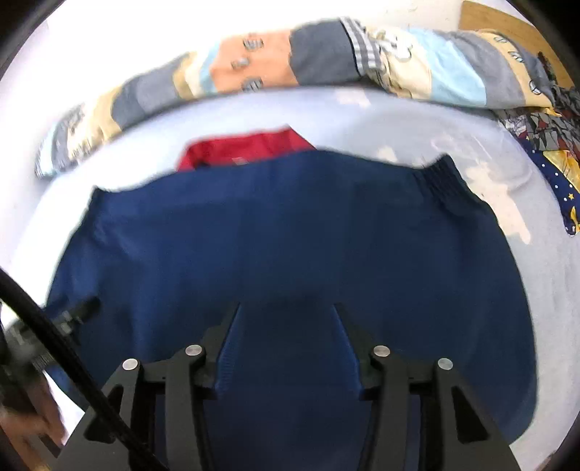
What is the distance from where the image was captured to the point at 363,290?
0.164m

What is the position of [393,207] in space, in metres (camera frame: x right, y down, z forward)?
(0.102, -0.040, 0.193)

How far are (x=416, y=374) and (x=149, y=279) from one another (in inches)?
8.86

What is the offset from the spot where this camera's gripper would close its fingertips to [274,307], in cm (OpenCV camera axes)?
(-1.1, 0.8, 3.9)

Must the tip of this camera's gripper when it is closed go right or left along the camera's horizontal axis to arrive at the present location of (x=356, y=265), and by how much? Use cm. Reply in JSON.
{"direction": "right", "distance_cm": 5.5}

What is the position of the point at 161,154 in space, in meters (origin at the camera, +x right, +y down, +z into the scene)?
(-0.223, -0.168, 0.326)

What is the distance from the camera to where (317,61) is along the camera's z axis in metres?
0.304

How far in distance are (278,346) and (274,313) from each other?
2.6 cm

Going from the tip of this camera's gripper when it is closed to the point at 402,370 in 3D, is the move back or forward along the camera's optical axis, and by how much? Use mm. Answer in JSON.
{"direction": "back", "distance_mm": 68}

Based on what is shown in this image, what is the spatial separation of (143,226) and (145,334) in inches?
5.29

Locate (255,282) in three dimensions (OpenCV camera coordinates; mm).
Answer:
(-26, 27, 181)

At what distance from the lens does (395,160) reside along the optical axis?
23.6cm

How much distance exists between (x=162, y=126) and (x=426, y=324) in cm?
57.4

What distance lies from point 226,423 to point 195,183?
0.815ft

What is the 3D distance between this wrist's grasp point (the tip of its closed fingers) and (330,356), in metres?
0.053

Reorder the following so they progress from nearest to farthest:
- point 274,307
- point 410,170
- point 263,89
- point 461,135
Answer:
point 274,307, point 410,170, point 461,135, point 263,89

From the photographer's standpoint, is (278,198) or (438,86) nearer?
(278,198)

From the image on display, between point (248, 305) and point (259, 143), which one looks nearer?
point (248, 305)

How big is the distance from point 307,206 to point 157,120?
1.630ft

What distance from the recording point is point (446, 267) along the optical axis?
0.157 metres

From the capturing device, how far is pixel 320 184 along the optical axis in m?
0.219

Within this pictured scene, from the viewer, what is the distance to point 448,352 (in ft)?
0.410

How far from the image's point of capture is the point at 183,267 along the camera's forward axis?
0.642ft

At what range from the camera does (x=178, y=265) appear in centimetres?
19.7

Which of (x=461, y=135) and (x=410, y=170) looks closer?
(x=410, y=170)

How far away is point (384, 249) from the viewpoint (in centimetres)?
17.7

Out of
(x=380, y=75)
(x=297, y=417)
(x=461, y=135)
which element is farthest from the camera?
(x=380, y=75)
